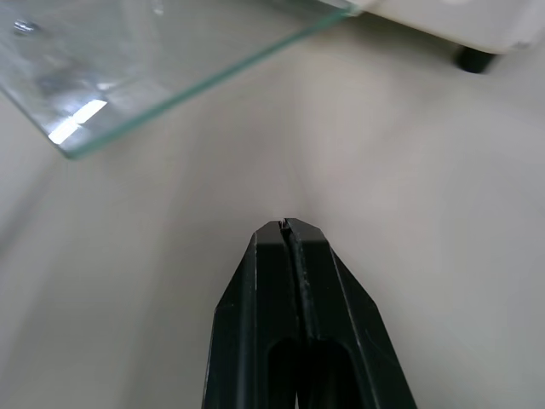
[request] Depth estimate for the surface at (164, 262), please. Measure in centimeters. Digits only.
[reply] 9.7
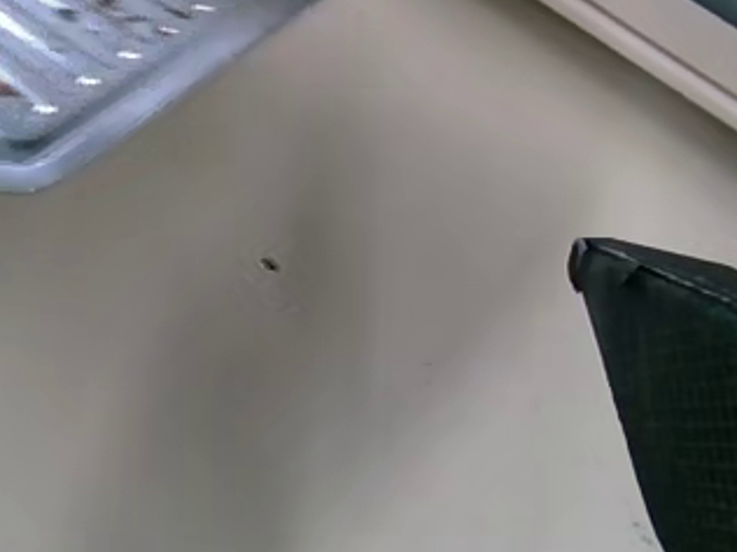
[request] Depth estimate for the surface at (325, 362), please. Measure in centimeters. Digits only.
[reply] 23.5
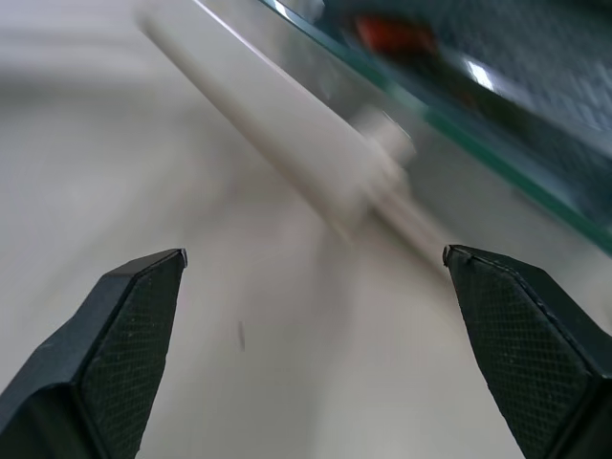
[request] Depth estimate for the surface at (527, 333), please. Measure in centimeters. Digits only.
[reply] 6.8
